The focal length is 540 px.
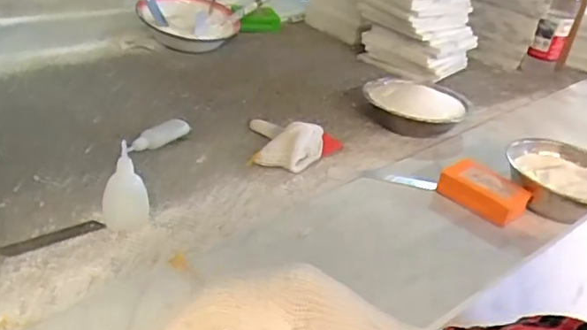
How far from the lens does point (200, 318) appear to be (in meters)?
0.25

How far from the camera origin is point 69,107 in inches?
28.43

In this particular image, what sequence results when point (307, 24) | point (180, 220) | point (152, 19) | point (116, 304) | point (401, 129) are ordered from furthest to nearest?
1. point (307, 24)
2. point (152, 19)
3. point (401, 129)
4. point (180, 220)
5. point (116, 304)

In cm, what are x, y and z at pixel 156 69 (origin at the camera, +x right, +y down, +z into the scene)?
(-24.4, -16.9, 94.6)

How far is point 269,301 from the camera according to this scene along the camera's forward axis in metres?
0.25

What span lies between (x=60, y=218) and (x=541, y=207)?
55.5 centimetres

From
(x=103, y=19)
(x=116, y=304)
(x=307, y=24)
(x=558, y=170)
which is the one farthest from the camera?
(x=307, y=24)

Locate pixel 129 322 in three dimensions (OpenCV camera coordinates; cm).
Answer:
(-13.8, 13.3, 44.2)

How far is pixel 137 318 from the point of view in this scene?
448mm

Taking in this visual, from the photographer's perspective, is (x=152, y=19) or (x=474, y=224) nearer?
(x=474, y=224)

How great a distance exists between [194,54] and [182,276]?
607 mm

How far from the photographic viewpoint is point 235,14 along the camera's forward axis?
1.08 m

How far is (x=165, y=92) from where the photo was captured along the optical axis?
2.864 feet

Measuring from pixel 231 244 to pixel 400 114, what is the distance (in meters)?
0.37

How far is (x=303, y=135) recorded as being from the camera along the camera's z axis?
69.3cm

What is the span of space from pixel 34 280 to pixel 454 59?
0.85 meters

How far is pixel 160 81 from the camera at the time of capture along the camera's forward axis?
2.964 feet

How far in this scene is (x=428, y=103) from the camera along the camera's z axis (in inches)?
31.88

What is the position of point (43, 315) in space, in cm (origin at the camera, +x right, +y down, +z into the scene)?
(-21.2, 12.7, 44.0)

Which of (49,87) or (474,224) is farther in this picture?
(49,87)

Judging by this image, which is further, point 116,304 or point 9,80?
point 9,80

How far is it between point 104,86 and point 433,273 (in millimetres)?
581

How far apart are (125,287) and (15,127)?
33.0 centimetres
